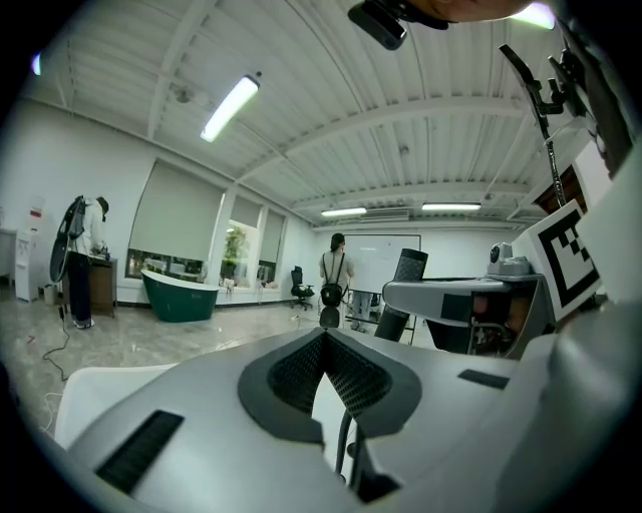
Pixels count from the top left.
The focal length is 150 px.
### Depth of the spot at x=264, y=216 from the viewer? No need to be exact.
That's 364 cm.

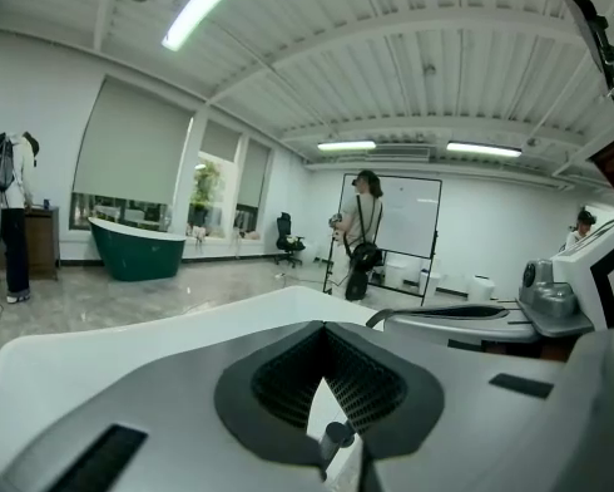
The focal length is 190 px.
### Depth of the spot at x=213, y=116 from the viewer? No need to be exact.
That's 267 cm.

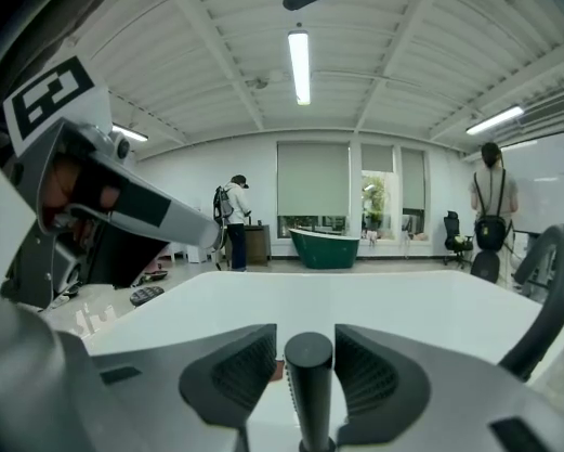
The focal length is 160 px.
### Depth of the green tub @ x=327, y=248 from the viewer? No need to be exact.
That's 252 cm.

